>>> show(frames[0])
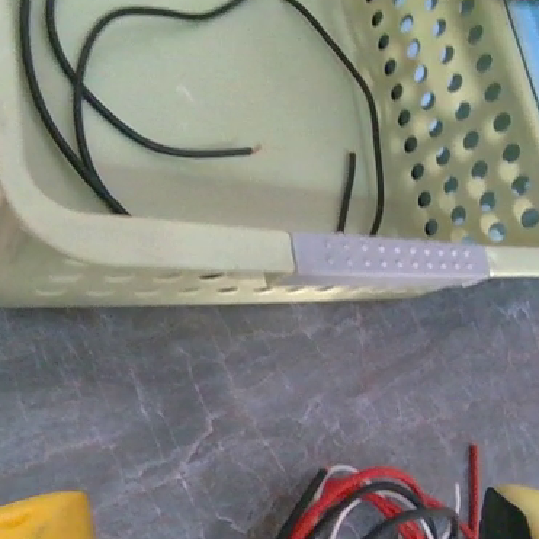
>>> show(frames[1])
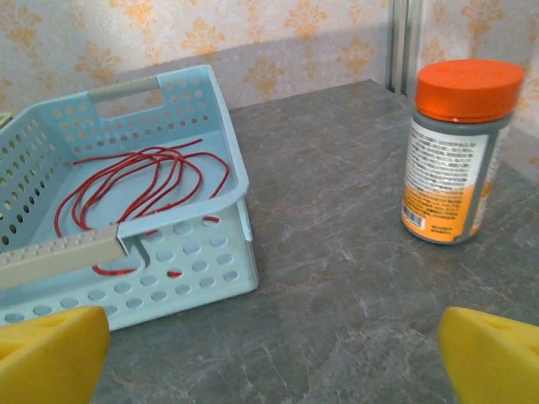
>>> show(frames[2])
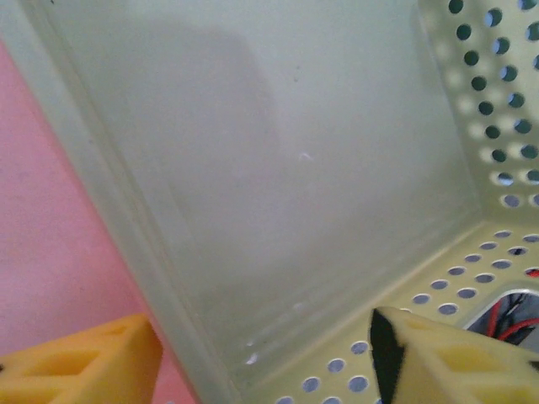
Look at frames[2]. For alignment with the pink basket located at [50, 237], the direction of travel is left.
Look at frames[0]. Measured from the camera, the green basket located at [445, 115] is 0.27 m away.
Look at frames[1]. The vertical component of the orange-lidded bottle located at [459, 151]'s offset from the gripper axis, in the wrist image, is 0.02 m up.
